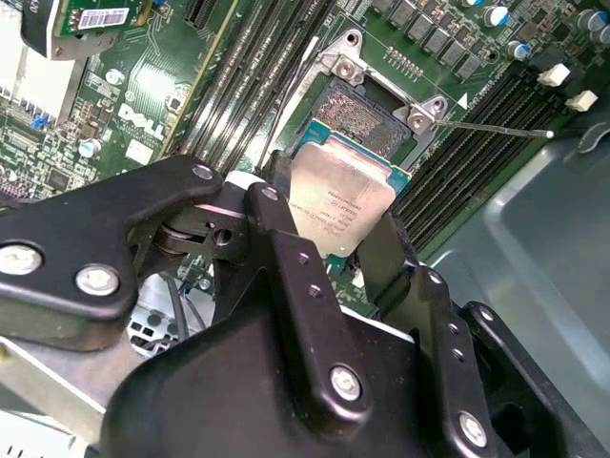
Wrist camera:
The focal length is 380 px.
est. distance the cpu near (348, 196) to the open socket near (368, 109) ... 7 cm
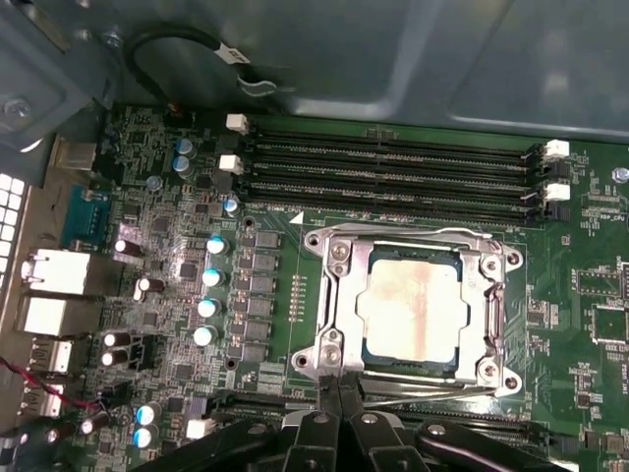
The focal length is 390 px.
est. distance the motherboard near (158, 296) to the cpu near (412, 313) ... 12 cm
